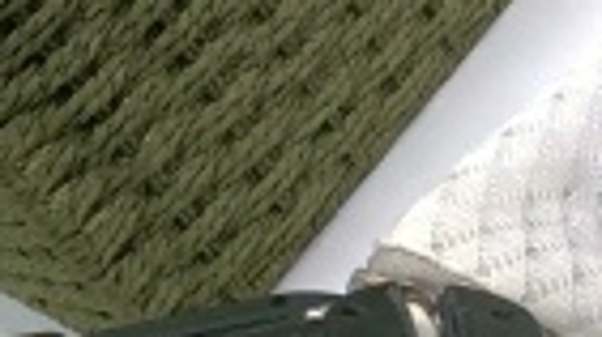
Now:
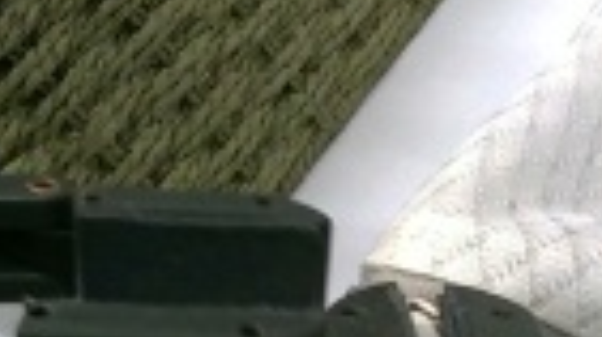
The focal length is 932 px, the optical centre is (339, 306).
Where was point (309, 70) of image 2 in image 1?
[347, 109]
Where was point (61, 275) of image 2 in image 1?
moved
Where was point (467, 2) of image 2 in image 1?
[497, 51]
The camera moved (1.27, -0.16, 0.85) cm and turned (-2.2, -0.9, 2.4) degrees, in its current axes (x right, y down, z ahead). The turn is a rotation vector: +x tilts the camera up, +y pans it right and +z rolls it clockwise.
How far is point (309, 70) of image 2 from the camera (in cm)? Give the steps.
Match in image 1: (347, 109)
Lens distortion: small
Corrected for the turn = (347, 109) rotated by (2.2, 0.9, -2.4) degrees = (353, 71)
Disparity in x = 353 - 309 = 44 px
Pixels from centre = 353 - 339 = 14 px
Depth = (focal length · move right - pixels from centre · move ahead) / disparity = (932 · 1.27 - 14 · 0.85) / 44 = (1183.64 - 11.9) / 44 = 1171.74 / 44 = 26.6 cm
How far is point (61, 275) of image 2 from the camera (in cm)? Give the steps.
Match in image 1: it moved, so can't triangulate
Estimated depth ≈ 14.6 cm
